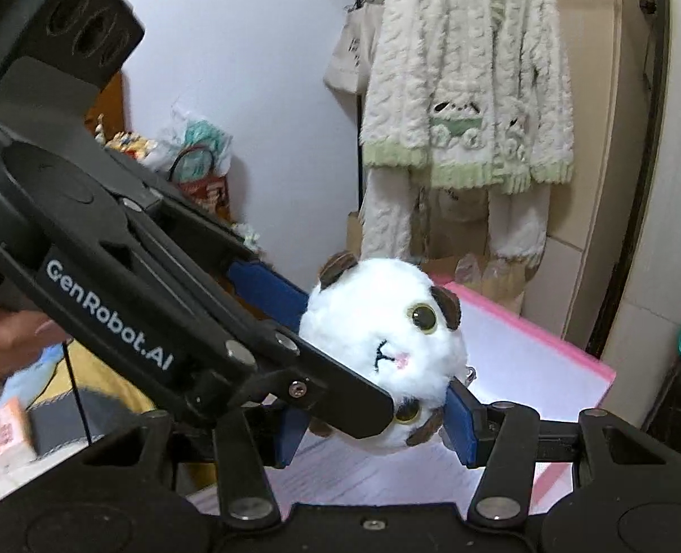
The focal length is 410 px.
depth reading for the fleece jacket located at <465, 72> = 0.781 metres
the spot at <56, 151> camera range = 0.096 metres
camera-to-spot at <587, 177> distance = 0.988 metres
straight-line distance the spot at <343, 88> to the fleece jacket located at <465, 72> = 0.564 metres
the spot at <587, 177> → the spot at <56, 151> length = 1.196 metres
